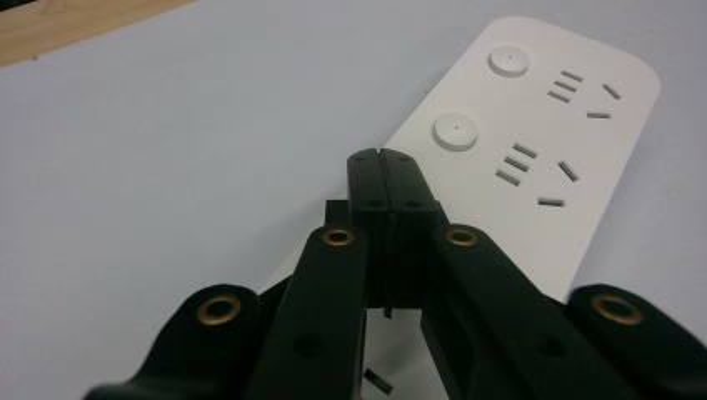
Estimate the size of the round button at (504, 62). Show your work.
Real span: about 1.5 cm
Edges: (489, 62), (529, 62)
Span in pixels = 529 - 489 = 40 px
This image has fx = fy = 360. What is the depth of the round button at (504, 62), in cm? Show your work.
Distance from the camera = focal length * real span / span in pixels = 360 * 1.5 / 40 = 13.5 cm
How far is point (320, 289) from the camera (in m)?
0.061
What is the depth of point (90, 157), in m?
0.163
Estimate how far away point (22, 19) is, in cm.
24.3
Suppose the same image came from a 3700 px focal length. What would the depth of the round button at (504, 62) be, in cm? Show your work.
Distance from the camera = focal length * real span / span in pixels = 3700 * 1.5 / 40 = 138.8 cm
